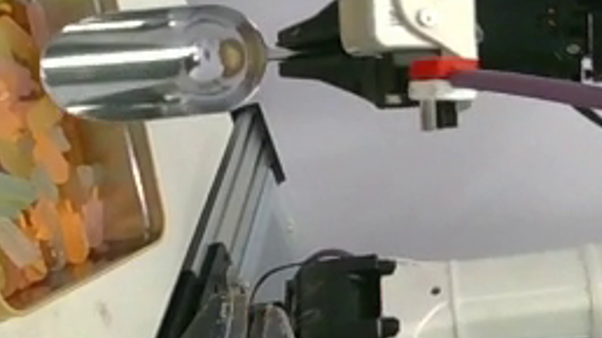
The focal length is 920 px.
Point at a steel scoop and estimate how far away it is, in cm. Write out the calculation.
Location: (148, 59)
Edge pixels: (40, 74), (268, 53)
Apparent size = √((268 − 40)² + (74 − 53)²) = 229 px
True size ≈ 11.2 cm
Distance from the camera = focal length × true size / apparent size = 920 × 11.2 / 229 = 45.0 cm
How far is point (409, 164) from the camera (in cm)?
93.6
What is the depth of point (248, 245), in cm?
83.2
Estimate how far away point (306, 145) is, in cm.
94.1
